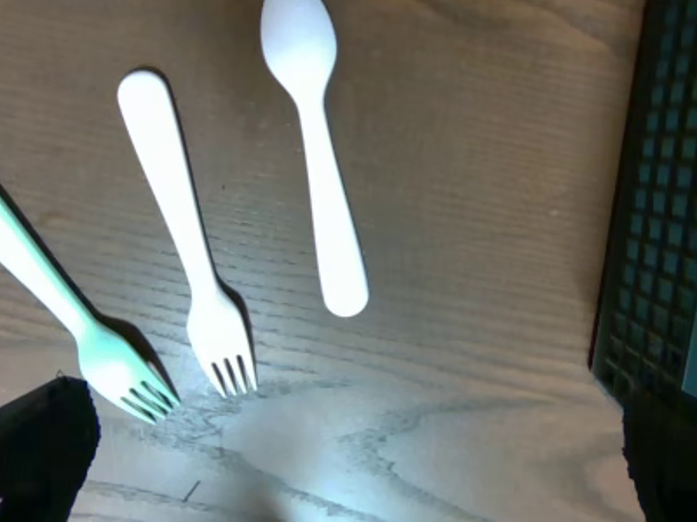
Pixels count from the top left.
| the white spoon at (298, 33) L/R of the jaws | Left. |
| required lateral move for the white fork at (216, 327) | Left. |
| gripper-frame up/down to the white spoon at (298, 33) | 3.1 centimeters up. |
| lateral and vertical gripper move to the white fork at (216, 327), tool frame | 6.4 centimeters left, 9.8 centimeters down. |
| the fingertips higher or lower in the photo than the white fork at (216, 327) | Lower. |
